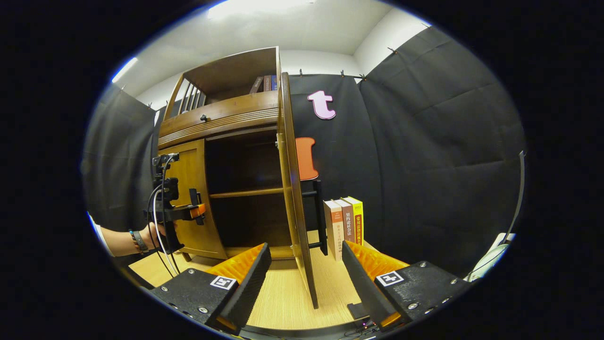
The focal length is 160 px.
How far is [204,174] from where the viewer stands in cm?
45.7

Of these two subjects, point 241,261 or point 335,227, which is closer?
point 241,261

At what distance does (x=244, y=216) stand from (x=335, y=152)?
784 millimetres

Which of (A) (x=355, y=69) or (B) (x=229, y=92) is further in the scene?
(A) (x=355, y=69)

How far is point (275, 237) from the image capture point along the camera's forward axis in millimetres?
685

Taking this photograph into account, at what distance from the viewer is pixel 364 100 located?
1.12m

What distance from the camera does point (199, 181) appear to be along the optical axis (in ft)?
1.49

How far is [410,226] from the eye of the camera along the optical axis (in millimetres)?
804

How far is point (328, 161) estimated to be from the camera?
1058 millimetres

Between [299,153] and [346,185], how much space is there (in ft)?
1.39

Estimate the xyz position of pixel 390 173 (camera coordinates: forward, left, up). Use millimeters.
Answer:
(988, -655, 2)

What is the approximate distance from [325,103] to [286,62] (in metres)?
0.77

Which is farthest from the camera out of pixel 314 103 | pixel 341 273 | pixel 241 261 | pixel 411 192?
pixel 314 103

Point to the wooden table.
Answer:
(283, 302)

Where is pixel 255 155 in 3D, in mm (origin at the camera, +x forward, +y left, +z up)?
(824, 274, 121)

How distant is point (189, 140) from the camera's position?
454 mm

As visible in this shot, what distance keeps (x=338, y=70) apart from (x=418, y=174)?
1.34 m

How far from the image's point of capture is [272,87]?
2.328 ft
